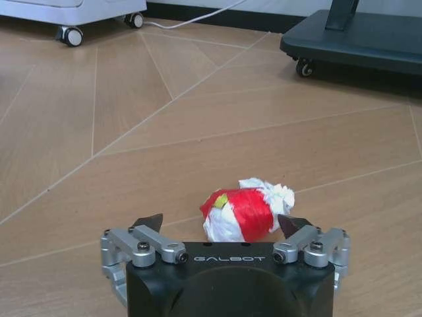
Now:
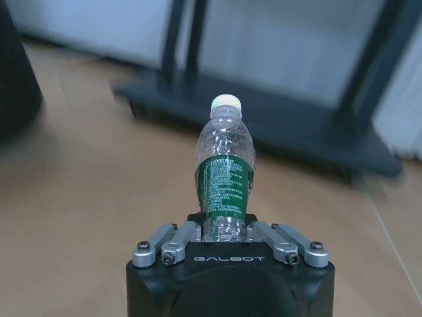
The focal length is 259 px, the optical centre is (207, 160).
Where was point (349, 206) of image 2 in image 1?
out of view
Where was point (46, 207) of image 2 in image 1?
[278, 175]
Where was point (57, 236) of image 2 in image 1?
[317, 213]
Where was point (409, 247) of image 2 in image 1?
out of view
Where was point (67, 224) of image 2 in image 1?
[318, 197]
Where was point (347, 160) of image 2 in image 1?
out of view
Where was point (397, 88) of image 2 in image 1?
out of view
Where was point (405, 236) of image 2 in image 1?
out of view
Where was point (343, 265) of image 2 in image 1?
out of view
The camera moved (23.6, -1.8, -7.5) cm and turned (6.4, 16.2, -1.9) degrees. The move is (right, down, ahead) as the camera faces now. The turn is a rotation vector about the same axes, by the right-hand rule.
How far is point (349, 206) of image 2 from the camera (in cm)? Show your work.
In image 1: out of view, so can't triangulate
Depth ≈ 53.6 cm
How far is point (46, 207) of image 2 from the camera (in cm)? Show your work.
In image 1: (278, 175)
Lens distortion: small
With the camera's turn undone = (278, 175) rotated by (-6.4, -16.2, 1.9) degrees = (202, 205)
Disparity in x = 202 - 46 = 156 px
Pixels from centre = 202 - 207 = -5 px
Depth = (focal length × move right - pixels from centre × move ahead) / disparity = (259 × 23.6 - (-5) × (-7.5)) / 156 = (6112.4 - 37.5) / 156 = 6074.9 / 156 = 38.9 cm
